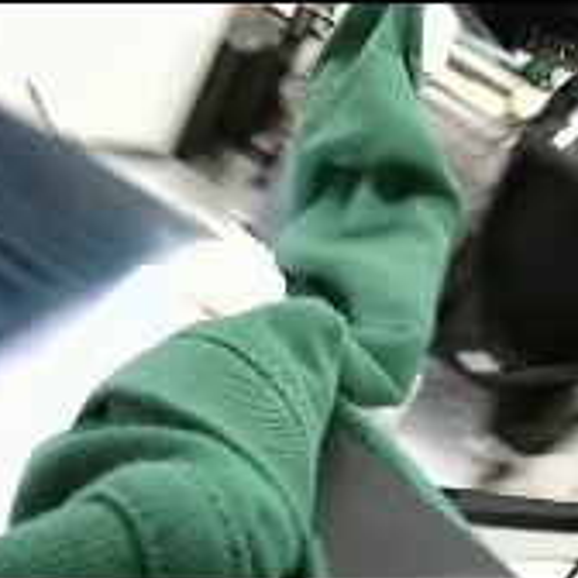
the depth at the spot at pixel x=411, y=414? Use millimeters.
Roughly 1209 millimeters.
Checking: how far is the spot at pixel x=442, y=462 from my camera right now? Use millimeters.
1166 millimeters.
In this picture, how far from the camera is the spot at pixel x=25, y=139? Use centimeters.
Close to 113.0 centimeters.
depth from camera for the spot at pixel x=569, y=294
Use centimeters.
Estimated at 171.5 centimeters.
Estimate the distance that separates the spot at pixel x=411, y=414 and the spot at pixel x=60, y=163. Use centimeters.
About 61.3 centimeters, straight-line.
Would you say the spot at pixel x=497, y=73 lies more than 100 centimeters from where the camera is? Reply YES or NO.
YES
